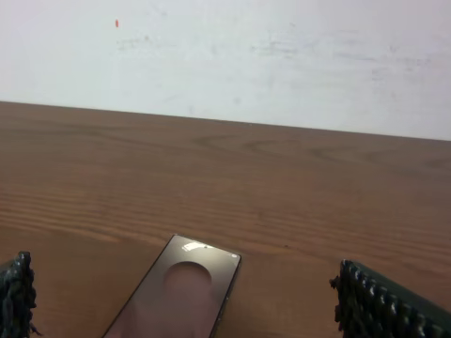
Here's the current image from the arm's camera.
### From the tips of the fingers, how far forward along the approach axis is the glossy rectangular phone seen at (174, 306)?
about 4.3 in

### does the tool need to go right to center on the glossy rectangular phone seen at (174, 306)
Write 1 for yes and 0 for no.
0

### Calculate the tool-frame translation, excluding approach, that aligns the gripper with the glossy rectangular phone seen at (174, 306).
0.6 in left / 5.7 in down

